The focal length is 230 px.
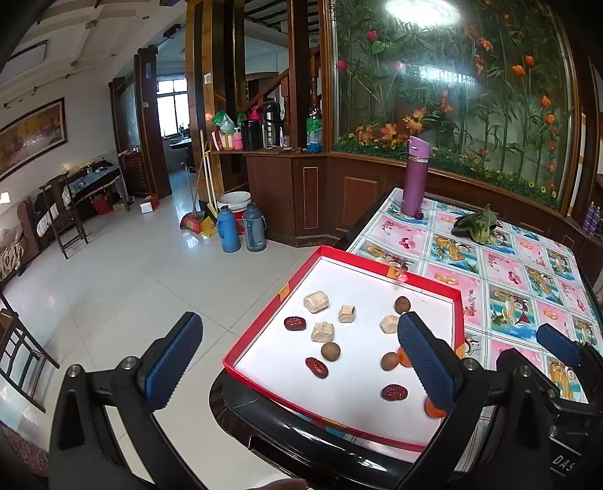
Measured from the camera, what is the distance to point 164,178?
299.3cm

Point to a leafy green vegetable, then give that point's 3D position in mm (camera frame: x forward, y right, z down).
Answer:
(477, 224), at (449, 443, -59)

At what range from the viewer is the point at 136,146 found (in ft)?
9.61

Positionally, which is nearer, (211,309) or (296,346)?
(296,346)

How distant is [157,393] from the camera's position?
2.26 inches

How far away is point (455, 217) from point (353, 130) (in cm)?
105.5

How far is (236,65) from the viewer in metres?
1.57

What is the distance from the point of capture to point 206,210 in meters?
2.17

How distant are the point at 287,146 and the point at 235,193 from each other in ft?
2.05

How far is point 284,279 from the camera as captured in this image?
151.7cm

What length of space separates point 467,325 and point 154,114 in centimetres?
380.1

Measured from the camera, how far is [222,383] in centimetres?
24.0

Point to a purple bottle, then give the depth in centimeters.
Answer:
(415, 177), 53.9 centimeters

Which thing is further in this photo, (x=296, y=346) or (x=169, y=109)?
(x=169, y=109)

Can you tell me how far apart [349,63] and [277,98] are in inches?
29.36

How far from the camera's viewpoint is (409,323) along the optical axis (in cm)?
9.4

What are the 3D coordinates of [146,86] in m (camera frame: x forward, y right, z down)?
(2.122, -2.145, -2.290)

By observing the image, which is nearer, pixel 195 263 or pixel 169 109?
pixel 195 263

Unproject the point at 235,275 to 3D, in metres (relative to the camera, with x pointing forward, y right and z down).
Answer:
(1.561, -0.437, 0.186)

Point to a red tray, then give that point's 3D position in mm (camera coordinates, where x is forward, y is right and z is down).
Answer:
[257, 324], at (271, -51, 94)
